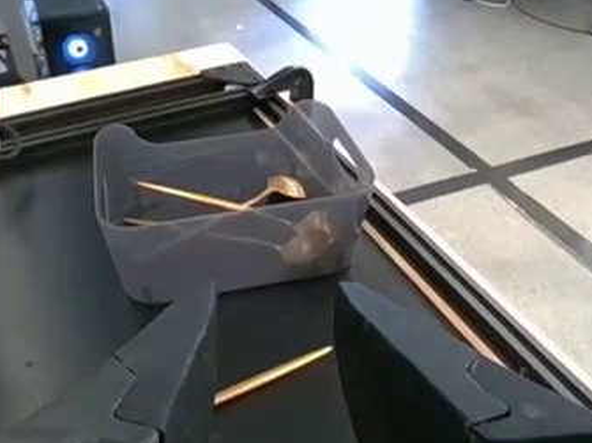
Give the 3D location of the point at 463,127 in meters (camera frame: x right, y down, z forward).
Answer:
(0.607, -0.345, 2.183)

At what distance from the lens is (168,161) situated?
1.556 ft

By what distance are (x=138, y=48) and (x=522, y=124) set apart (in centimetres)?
174.6

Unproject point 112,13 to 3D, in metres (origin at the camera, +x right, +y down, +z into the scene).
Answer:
(-1.032, -1.171, 3.111)

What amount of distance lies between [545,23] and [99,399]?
3.328 meters

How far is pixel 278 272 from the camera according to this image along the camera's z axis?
0.432 metres

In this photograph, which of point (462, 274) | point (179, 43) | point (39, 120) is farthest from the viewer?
point (179, 43)

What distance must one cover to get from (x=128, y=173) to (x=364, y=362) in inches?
15.80

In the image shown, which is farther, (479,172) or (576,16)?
(576,16)

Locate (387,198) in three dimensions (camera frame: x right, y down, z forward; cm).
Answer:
(7.6, -2.0, 50.3)

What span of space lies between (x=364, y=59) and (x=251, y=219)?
2.396 metres

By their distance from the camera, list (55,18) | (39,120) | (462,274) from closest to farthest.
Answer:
1. (462,274)
2. (39,120)
3. (55,18)

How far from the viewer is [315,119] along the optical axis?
1.606ft

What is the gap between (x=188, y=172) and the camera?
485 mm

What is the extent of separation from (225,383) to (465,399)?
0.324m

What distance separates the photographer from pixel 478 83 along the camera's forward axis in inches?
97.14

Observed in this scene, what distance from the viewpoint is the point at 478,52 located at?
272.0 cm

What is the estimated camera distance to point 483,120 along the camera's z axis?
223.2cm

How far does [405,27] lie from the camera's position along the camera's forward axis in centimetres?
294.3

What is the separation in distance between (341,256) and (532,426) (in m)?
0.382

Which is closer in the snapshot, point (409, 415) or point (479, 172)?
point (409, 415)

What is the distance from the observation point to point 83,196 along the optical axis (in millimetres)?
514
